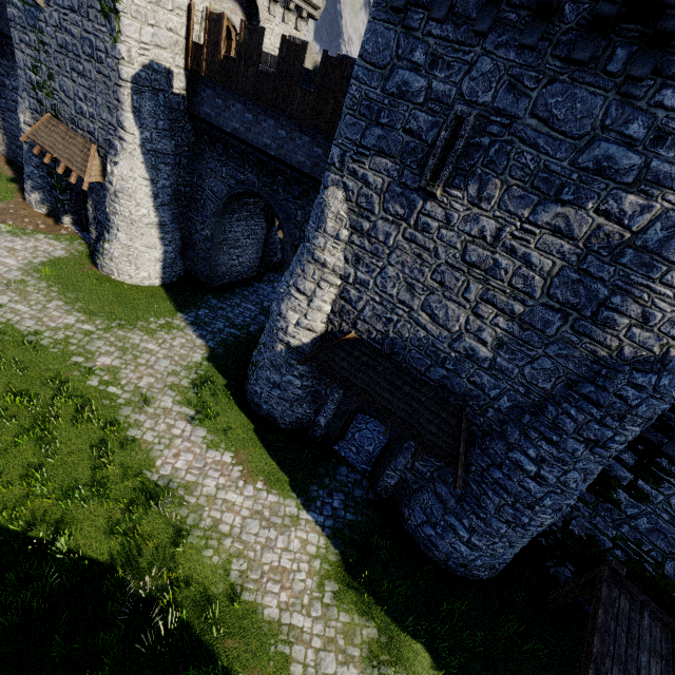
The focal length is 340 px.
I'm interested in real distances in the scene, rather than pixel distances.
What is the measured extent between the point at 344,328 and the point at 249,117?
996cm

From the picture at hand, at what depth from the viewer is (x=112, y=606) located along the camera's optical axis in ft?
25.9

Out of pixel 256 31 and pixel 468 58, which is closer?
pixel 468 58

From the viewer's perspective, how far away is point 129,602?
27.0 feet

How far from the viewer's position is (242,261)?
20.9 metres

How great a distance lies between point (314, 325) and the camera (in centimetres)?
1180

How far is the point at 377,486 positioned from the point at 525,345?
306 inches

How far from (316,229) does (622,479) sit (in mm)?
11751

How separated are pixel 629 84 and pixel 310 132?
9.69 metres

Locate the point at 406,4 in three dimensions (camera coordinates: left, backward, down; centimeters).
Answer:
(-152, -741, -731)

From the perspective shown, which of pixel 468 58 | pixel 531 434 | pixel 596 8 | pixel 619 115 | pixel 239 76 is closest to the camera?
pixel 596 8

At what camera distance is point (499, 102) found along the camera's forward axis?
23.5ft

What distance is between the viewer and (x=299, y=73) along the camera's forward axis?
11922mm

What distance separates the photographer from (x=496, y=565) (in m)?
10.7

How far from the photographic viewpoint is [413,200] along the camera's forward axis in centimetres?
880

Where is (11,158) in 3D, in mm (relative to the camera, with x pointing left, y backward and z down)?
(22759, -23531, -12464)

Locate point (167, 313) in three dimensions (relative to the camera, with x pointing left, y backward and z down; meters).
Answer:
(8.58, -17.00, -1.20)

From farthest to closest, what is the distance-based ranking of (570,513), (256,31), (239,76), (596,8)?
(239,76) > (256,31) > (570,513) > (596,8)

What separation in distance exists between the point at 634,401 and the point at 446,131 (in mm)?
7351

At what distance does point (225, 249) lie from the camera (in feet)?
63.2

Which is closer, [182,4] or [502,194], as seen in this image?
[502,194]

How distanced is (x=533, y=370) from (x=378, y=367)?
14.0 ft

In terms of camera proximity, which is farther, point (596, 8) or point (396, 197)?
point (396, 197)
